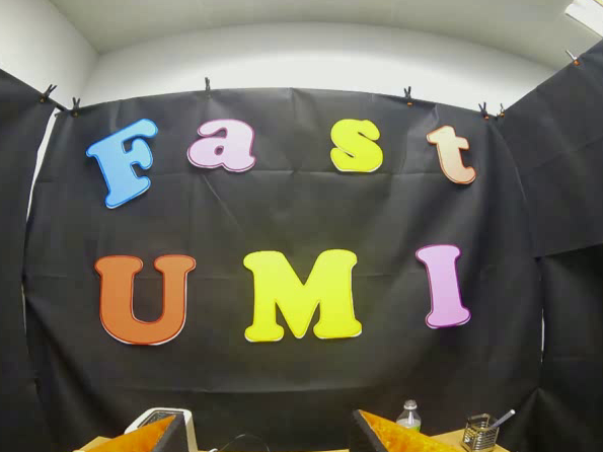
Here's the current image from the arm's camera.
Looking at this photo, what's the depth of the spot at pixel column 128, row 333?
about 78.8 cm

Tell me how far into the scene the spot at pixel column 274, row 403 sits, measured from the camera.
about 77.9 cm

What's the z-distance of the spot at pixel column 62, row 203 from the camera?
about 87.2 cm

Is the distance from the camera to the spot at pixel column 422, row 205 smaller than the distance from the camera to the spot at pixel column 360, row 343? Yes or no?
no

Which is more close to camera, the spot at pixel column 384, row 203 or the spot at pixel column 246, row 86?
the spot at pixel column 384, row 203

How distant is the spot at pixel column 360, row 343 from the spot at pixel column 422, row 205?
about 55.2 cm

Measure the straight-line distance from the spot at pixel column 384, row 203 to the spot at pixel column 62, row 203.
about 107.9 cm

